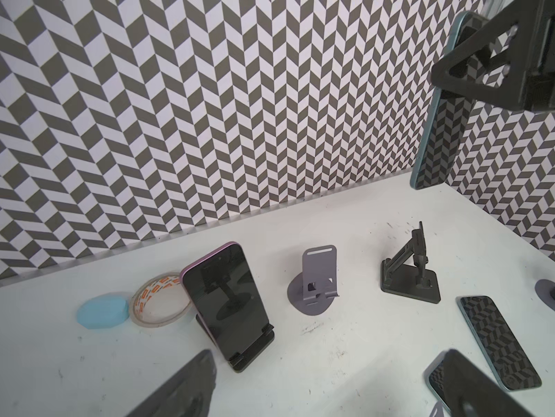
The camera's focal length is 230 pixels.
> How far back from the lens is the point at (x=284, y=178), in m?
About 0.596 m
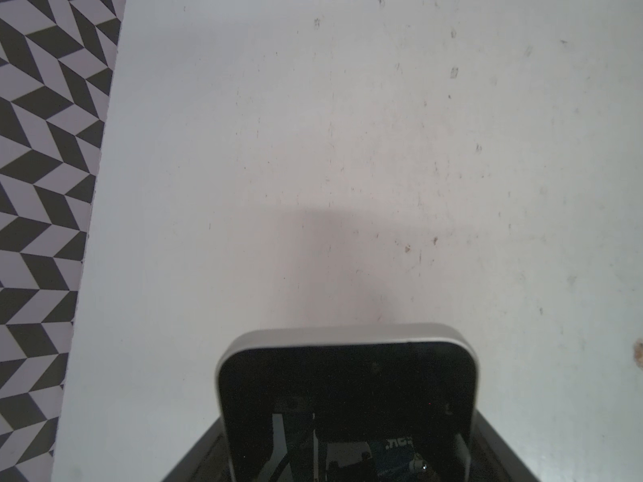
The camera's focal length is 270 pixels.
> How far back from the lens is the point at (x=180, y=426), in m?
About 0.164 m
